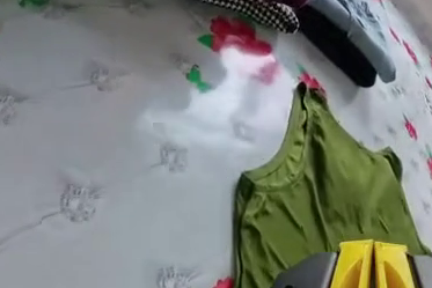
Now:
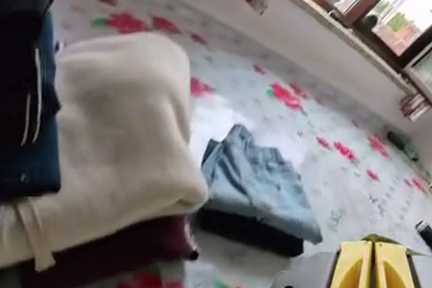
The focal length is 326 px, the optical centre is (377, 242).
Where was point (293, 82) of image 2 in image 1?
out of view
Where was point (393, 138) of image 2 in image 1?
out of view
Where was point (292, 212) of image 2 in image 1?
[378, 44]
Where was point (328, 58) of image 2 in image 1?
out of view
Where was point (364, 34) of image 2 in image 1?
out of view
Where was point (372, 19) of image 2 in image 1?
out of view
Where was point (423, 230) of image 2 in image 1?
out of view
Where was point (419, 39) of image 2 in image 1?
out of view
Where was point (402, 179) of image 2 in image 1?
out of view
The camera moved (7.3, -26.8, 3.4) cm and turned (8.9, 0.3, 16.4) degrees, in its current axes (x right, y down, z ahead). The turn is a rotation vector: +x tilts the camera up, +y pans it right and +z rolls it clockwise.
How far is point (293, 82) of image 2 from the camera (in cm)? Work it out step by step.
In image 1: out of view, so can't triangulate
Estimated depth ≈ 160.4 cm
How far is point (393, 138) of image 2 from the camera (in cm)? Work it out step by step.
In image 1: out of view, so can't triangulate
Estimated depth ≈ 240.1 cm
